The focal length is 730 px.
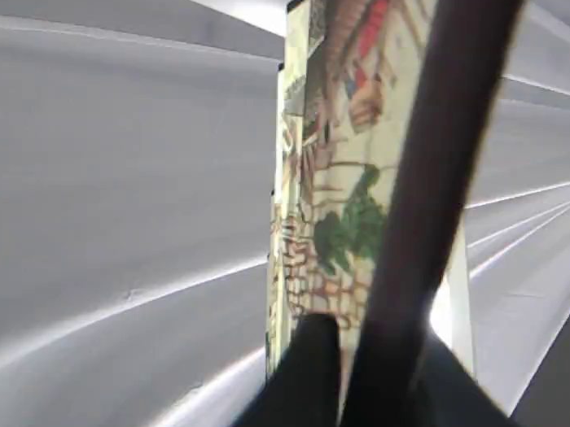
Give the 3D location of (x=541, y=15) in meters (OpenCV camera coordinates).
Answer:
(0.458, -0.353, 1.271)

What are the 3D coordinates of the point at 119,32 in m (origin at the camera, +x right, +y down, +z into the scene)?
(-0.274, -0.301, 1.247)

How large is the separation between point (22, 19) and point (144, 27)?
188mm

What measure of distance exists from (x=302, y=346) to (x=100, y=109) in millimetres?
1272

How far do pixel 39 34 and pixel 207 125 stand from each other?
1.014 feet

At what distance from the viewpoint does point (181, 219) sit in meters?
1.446

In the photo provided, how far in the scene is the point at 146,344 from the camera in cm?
160.5

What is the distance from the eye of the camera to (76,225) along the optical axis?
1.435 metres

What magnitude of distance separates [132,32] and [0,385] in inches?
32.59

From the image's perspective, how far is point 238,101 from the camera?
132.4 centimetres

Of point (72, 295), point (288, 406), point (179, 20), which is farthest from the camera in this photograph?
point (72, 295)

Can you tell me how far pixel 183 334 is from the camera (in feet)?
5.249

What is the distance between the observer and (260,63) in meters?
1.289

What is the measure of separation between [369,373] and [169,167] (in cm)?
131.4

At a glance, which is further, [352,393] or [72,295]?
[72,295]

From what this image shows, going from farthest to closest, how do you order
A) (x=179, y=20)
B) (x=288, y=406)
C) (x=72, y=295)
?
(x=72, y=295)
(x=179, y=20)
(x=288, y=406)

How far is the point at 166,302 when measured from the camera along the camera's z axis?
155.1cm

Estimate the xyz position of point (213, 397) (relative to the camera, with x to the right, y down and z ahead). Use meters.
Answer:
(-0.160, 0.417, 1.705)

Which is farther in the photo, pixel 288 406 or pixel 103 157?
pixel 103 157

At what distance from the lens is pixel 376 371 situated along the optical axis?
0.318 ft

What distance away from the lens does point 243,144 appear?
1.370 meters

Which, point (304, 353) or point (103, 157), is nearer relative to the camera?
point (304, 353)

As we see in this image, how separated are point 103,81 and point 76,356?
0.624 m
